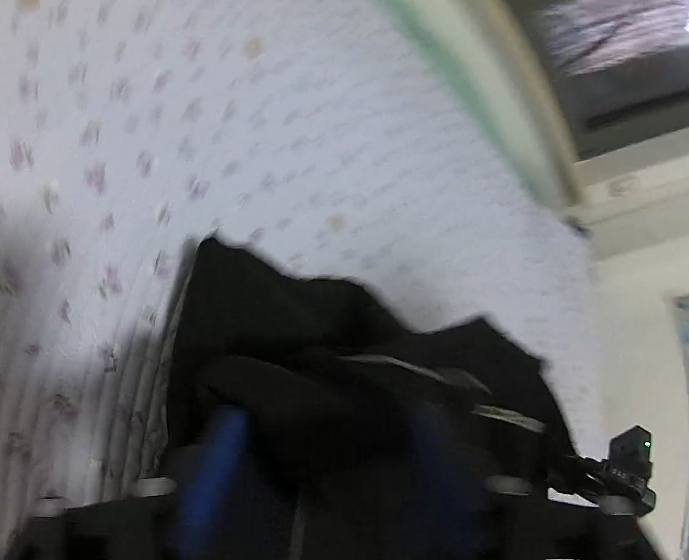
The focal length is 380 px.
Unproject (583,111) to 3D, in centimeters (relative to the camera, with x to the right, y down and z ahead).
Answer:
(67.1, -48.7, 83.5)

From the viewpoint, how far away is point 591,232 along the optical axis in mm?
975

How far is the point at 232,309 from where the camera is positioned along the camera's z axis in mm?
218

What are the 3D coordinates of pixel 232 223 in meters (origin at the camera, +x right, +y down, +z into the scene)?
(-0.077, -0.040, 0.252)

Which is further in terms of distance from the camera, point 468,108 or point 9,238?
point 468,108

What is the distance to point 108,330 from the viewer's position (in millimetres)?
164

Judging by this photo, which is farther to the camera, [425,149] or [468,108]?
[468,108]

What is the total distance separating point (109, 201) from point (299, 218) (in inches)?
6.25

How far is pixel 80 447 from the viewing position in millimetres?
133

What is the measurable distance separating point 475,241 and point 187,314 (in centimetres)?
54.5

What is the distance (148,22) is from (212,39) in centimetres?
6.3

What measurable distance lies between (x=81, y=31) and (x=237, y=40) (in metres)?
0.150

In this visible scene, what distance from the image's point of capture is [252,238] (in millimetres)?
262

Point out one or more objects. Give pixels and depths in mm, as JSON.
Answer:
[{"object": "flowered bed quilt", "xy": [109, 96], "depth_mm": 189}]

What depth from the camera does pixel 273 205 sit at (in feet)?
0.948

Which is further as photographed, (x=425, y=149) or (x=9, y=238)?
(x=425, y=149)

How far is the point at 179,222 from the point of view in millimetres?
217

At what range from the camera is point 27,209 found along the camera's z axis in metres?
0.141
